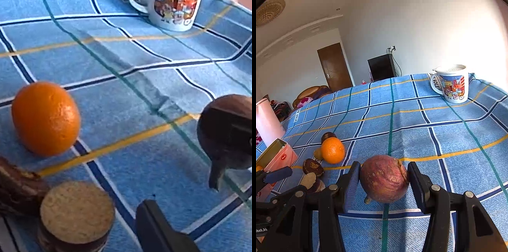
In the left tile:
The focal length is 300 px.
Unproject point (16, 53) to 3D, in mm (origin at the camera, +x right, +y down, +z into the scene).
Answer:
(-110, -75, 279)

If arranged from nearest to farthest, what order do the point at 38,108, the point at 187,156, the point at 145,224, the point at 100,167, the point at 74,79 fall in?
the point at 145,224 < the point at 38,108 < the point at 100,167 < the point at 187,156 < the point at 74,79

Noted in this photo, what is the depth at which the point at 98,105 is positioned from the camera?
0.770ft

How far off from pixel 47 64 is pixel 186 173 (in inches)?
6.61

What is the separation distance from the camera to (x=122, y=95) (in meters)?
0.25

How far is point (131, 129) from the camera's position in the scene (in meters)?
0.22

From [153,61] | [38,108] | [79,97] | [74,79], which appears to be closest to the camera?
[38,108]

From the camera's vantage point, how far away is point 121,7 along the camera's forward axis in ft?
1.45

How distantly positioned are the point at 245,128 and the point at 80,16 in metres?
0.32

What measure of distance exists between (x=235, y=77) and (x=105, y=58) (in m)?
0.17

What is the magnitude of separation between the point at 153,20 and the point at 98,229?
388mm

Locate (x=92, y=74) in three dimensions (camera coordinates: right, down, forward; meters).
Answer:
(-0.031, -0.048, 0.273)

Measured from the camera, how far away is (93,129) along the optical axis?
21.3cm

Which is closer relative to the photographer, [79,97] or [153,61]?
[79,97]

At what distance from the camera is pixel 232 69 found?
1.196ft

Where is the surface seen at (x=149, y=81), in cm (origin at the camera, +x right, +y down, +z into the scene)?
(2.3, -4.2, 27.7)

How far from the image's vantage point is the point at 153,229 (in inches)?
3.90

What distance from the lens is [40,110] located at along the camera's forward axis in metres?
0.16

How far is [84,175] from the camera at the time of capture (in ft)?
0.58

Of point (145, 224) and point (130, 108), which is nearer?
point (145, 224)

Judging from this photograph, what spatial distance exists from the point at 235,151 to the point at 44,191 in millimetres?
113

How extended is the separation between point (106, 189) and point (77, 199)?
4.7 centimetres

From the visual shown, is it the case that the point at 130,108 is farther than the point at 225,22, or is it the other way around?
the point at 225,22
